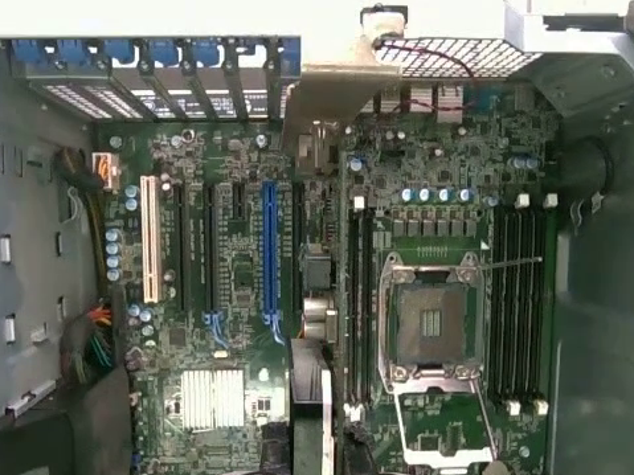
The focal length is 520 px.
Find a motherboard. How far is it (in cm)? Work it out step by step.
Location: (404, 258)
Edges: (125, 308), (552, 287)
Size in the image = √((552 − 125)² + (308 − 287)²) = 428 px
True size ≈ 30.7 cm
Distance from the camera = focal length × true size ÷ size in the image = 520 × 30.7 ÷ 428 = 37.3 cm
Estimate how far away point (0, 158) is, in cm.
24.2
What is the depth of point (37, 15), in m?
0.21
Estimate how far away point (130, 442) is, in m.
0.36
